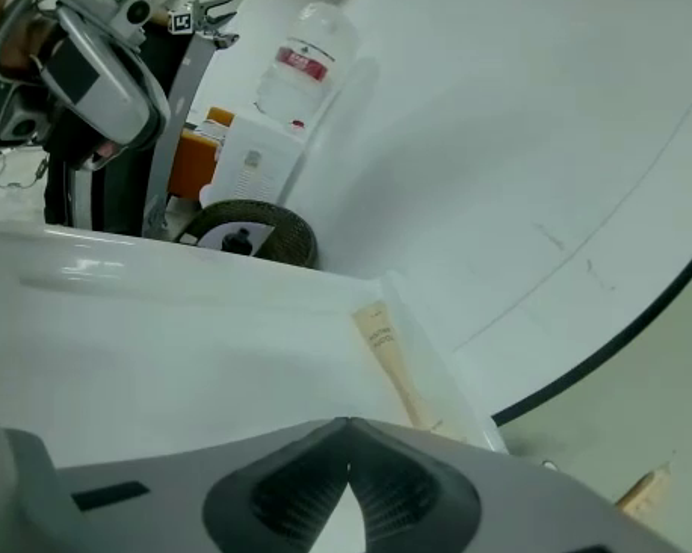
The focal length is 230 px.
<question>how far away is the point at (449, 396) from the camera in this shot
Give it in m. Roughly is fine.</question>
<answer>About 0.23 metres</answer>
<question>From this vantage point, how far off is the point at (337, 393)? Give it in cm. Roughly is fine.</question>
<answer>About 21 centimetres</answer>
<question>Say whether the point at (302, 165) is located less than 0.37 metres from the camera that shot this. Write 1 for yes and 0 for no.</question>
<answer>0</answer>
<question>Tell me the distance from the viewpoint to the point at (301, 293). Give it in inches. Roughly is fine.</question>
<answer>About 11 inches</answer>
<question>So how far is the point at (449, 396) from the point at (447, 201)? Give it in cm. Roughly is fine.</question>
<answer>About 28 centimetres</answer>
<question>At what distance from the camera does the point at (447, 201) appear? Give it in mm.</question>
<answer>About 331 millimetres</answer>
